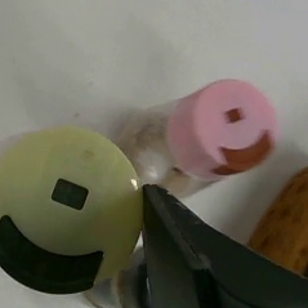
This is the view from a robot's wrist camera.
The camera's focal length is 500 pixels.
> What's nearer the camera in this picture, the small dark bottle @ (134, 294) or the spot at (301, 213)?
The small dark bottle @ (134, 294).
> Between the spot at (173, 273) and the pink-capped bottle @ (223, 125), which is nearer the lens?
The spot at (173, 273).
> Find the depth of the spot at (147, 145). [inches] Round it.
Roughly 12 in.
> Tell me the distance from the camera to the spot at (147, 128). [inches] Round it.
Roughly 12 in.
> Can you tell how far the spot at (293, 102) is from the camera, in inches? Round it.
Roughly 16 in.
> Is the spot at (288, 120) in excess of 10 in from the lens? Yes or no?
Yes.
> Camera distance of the spot at (209, 210), in inches? Round it.
Roughly 14 in.
> Give the 3D distance separating the pink-capped bottle @ (223, 125) and the small dark bottle @ (134, 294). [inches] Round it.
Roughly 4 in.
